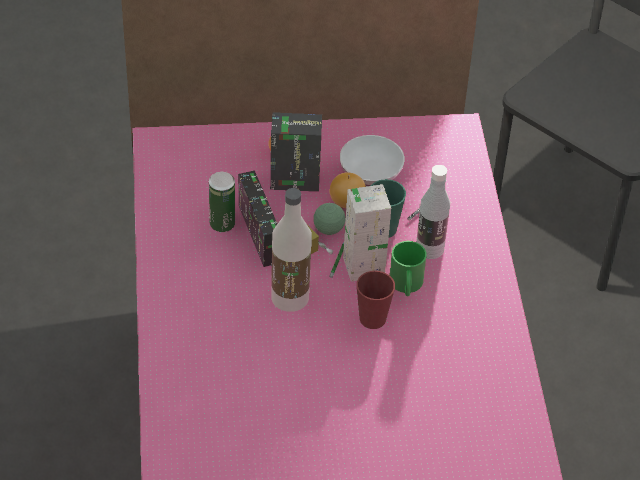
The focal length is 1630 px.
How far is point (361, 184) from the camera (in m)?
3.422
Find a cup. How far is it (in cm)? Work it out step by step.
Pixel: (374, 298)
Edges: (375, 271), (375, 328)
Span in pixels = 328 - 271 = 57 px
Real span ≈ 11.4 cm
Distance = focal length · real span / span in pixels = 1630 · 11.4 / 57 = 326.0 cm
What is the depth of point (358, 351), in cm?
320.0
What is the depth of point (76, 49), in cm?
507.1
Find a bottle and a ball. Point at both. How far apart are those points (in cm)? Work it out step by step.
Bottle: at (434, 214), depth ≈ 326.9 cm
Ball: at (329, 218), depth ≈ 335.7 cm
Offset across the image ≈ 21.0 cm
Depth offset = 335.7 - 326.9 = 8.8 cm
Total distance = √(offset across the image² + depth offset²) = √(21.0² + 8.8²) = 22.8 cm
